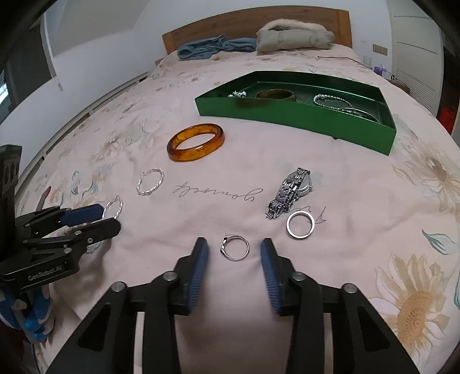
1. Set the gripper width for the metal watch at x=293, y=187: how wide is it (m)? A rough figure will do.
around 0.02 m
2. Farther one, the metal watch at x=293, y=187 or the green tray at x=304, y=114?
the green tray
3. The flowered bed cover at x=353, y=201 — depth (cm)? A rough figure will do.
around 12 cm
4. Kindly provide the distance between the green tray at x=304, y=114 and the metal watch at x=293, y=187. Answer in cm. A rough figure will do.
around 11 cm
